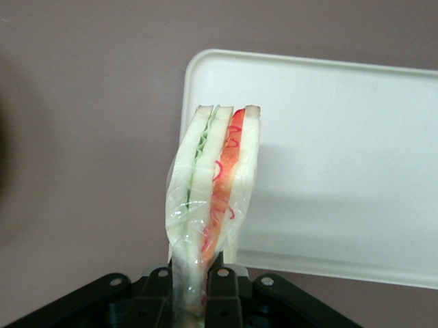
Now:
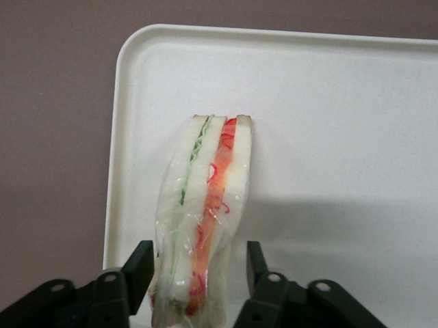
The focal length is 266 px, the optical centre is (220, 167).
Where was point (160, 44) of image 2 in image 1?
[214, 62]
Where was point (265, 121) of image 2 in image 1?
[280, 113]
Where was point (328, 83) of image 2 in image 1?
[320, 90]
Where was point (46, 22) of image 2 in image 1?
[137, 45]
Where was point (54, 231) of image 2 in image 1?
[141, 183]
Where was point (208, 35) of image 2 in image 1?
[245, 57]
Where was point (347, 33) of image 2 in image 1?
[332, 59]
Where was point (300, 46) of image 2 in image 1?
[303, 67]
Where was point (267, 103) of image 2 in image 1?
[282, 102]
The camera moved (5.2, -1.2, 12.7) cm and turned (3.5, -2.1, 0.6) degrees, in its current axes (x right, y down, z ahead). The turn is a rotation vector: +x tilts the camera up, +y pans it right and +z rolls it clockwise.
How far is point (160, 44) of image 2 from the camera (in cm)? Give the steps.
In image 1: (214, 62)
Lens distortion: small
With the camera's turn undone = (214, 62) rotated by (-3.5, 2.1, -0.6) degrees = (223, 80)
Disparity in x = 223 - 160 = 63 px
Pixels from centre = 223 - 220 = 3 px
Depth = (focal length * move right - pixels from centre * move ahead) / disparity = (266 * 5.2 - 3 * 12.7) / 63 = (1383.2 - 38.1) / 63 = 1345.1 / 63 = 21.4 cm
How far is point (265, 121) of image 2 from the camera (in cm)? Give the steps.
In image 1: (280, 113)
Lens distortion: small
With the camera's turn undone = (280, 113) rotated by (-3.5, 2.1, -0.6) degrees = (289, 129)
Disparity in x = 289 - 265 = 24 px
Pixels from centre = 289 - 220 = 69 px
Depth = (focal length * move right - pixels from centre * move ahead) / disparity = (266 * 5.2 - 69 * 12.7) / 24 = (1383.2 - 876.3) / 24 = 506.9 / 24 = 21.1 cm
